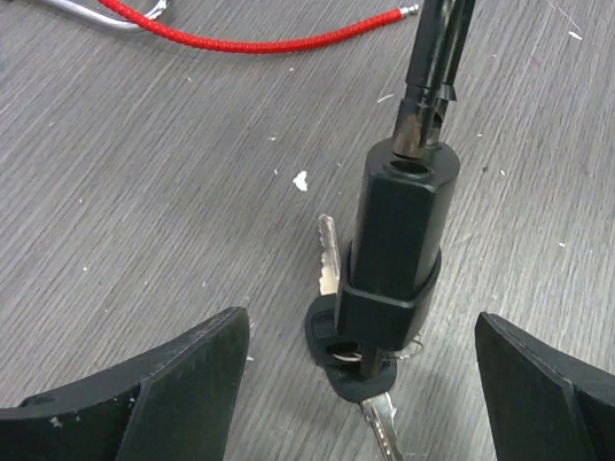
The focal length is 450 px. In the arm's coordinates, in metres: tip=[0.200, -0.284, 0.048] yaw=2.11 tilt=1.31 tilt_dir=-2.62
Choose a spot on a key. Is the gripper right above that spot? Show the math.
Key: pixel (379, 409)
Going straight down, the gripper lands at: (360, 319)
Offset right in the image ≈ 0.009 m
Offset up in the image ≈ -0.025 m
Image right, in the arm's axes = (cos(yaw), sin(yaw)) = (cos(2.11), sin(2.11)) = (-0.513, 0.858)
Image up, in the arm's axes = (-sin(yaw), cos(yaw)) = (-0.858, -0.513)
Move = offset right · image right + offset up · image up = 0.009 · (-0.513, 0.858) + (-0.025) · (-0.858, -0.513) = (0.017, 0.021) m
New position = tip + move = (0.200, -0.284) + (0.017, 0.021) = (0.217, -0.263) m
Length of the move = √(0.017² + 0.021²) = 0.027 m
Lined up (within 0.02 m)? 0.027 ≥ 0.02, so no
